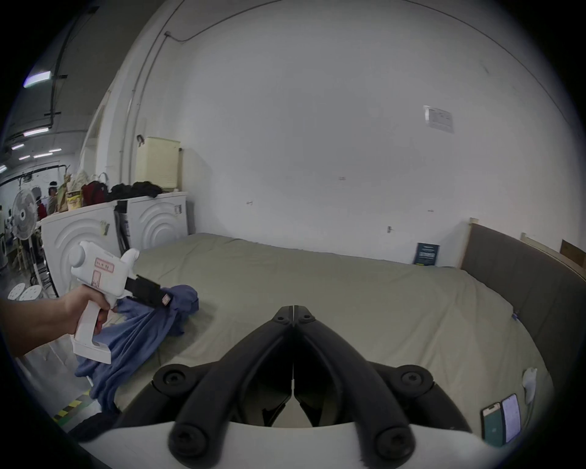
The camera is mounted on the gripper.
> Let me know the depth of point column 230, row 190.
I'd say 1285 mm.
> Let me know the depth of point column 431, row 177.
I'd say 832 mm.
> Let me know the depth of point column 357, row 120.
I'd say 899 mm.
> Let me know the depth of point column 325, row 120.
I'd say 961 mm.
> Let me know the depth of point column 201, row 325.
I'd say 409 mm.
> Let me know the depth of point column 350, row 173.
I'd say 998 mm.
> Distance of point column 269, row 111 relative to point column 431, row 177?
Straight line: 1193 mm.
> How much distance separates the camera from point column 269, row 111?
Depth: 1049 mm.
